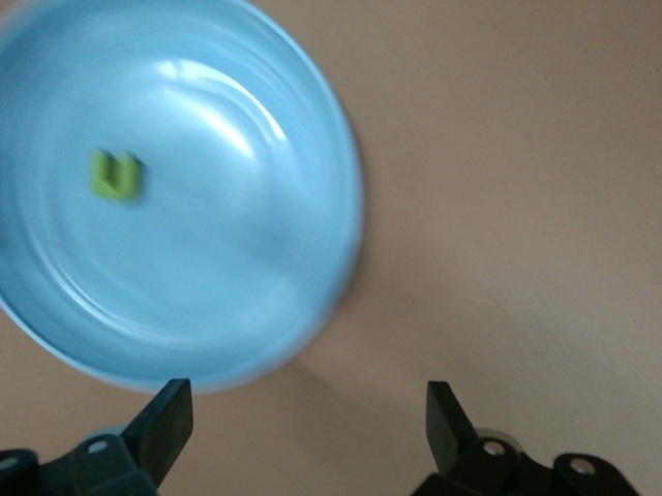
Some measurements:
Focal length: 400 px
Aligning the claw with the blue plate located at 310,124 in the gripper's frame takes 0.1 centimetres left and 12.1 centimetres up.
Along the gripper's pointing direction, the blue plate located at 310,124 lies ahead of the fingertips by 4.1 centimetres.
